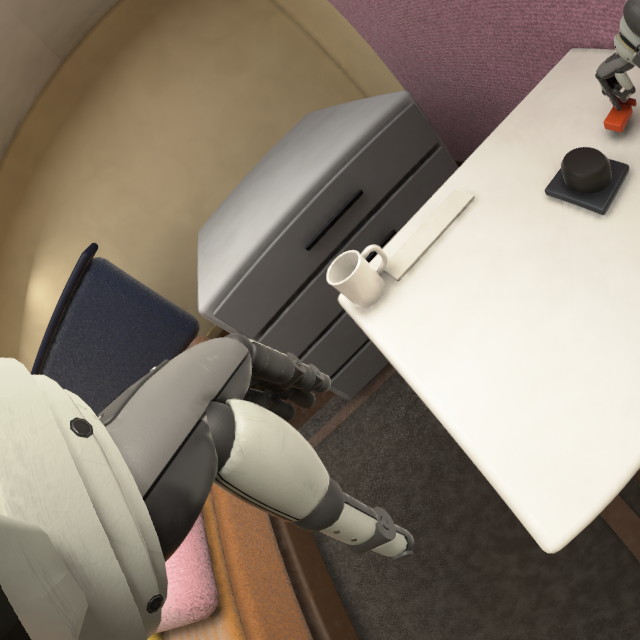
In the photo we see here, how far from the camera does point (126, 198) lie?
2.119 m

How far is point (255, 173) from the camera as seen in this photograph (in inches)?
63.60

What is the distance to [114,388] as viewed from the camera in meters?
1.885

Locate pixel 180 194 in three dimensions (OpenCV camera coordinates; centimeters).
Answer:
(-112.6, -101.3, 228.0)

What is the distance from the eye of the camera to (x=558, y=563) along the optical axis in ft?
1.844

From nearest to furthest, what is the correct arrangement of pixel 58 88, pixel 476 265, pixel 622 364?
pixel 622 364, pixel 476 265, pixel 58 88

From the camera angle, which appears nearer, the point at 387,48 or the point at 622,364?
the point at 622,364

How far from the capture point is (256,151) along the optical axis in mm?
2321

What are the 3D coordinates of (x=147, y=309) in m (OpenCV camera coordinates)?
(-1.036, -0.063, 1.730)

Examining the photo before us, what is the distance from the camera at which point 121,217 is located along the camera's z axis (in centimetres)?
217.5

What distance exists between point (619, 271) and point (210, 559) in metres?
1.203

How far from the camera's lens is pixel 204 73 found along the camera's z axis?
184.0cm

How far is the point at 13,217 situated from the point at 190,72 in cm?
191.9

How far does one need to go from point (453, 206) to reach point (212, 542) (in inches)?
46.84

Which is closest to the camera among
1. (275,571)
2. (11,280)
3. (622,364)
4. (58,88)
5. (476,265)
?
(622,364)

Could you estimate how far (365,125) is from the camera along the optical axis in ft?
2.942

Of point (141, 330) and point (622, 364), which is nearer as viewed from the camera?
point (622, 364)

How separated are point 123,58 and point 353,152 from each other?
2.254 metres

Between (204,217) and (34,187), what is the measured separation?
62.26 inches

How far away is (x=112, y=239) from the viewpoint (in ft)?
7.310

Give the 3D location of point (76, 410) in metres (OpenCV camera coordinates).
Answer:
(-0.039, 0.014, 0.039)

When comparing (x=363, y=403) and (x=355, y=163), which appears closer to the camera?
(x=355, y=163)

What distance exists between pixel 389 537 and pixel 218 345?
0.087 metres
